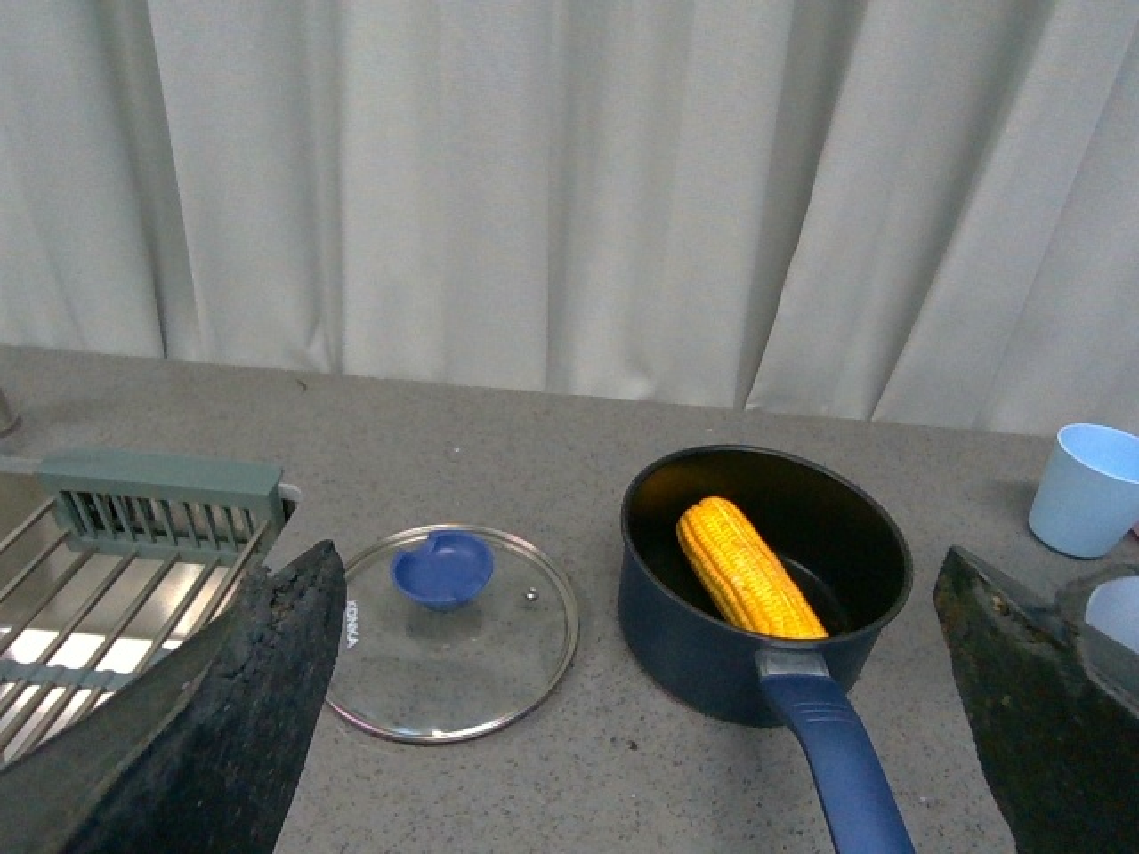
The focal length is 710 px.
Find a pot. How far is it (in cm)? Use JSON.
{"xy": [837, 541], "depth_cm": 47.5}
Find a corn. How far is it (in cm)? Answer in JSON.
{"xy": [737, 568], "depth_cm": 42.8}
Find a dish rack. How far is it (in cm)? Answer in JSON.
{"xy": [136, 550], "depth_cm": 58.2}
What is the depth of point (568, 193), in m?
0.615
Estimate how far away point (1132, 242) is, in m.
0.594
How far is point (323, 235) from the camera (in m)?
0.655
